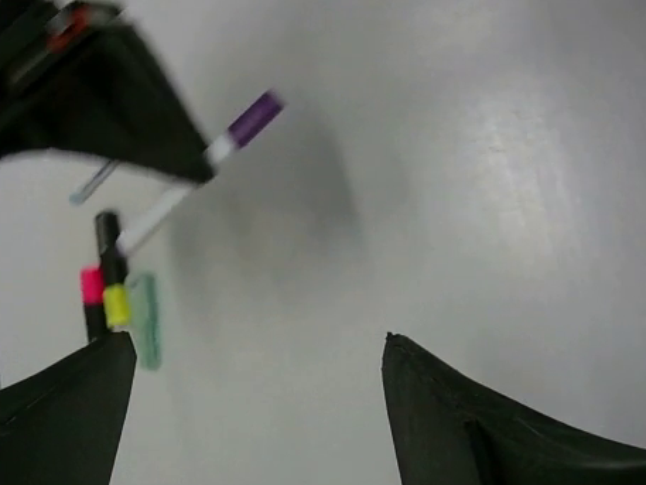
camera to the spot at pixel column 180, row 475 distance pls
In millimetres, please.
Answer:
Looks like 455 millimetres.
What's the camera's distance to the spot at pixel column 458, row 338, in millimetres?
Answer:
Somewhere near 351 millimetres.
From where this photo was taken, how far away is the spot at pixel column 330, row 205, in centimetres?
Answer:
Approximately 39.9 centimetres.
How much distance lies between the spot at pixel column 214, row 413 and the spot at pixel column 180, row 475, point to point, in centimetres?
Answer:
About 7.1 centimetres, straight-line.
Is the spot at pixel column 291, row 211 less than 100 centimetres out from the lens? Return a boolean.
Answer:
True
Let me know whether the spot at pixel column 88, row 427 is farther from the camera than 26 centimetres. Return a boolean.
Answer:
False
